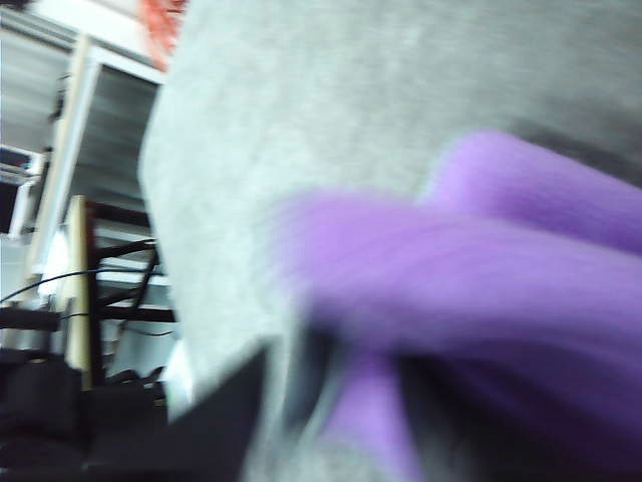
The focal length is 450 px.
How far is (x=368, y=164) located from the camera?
0.23 metres

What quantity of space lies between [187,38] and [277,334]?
43.8cm

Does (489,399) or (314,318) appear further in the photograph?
(314,318)

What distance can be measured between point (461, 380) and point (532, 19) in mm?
136

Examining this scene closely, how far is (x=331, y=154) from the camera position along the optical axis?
0.837 ft

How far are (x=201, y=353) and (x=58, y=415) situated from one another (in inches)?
4.52

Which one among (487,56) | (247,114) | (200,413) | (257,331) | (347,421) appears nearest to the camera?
(200,413)

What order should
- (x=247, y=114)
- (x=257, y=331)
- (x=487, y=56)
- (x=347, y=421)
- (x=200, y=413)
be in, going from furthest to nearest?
(x=247, y=114), (x=257, y=331), (x=487, y=56), (x=347, y=421), (x=200, y=413)

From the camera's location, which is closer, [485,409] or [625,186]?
[485,409]

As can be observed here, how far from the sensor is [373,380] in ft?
0.41

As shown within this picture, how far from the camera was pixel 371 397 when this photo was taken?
0.13 meters

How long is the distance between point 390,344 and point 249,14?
37.2 centimetres

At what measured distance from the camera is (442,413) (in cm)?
8.7

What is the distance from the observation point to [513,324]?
0.10 m

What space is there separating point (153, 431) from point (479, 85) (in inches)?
6.42

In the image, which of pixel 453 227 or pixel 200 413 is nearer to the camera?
pixel 200 413

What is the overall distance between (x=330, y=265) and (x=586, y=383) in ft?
0.22

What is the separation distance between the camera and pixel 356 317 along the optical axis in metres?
0.11

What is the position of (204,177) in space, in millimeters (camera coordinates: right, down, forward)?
(-116, -58, 420)

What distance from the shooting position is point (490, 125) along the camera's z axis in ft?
0.56

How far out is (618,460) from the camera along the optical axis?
10.8 cm

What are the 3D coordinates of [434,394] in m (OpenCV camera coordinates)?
(0.021, 0.031, 0.092)

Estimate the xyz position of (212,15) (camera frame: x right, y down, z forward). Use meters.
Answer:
(-0.125, -0.239, 0.486)
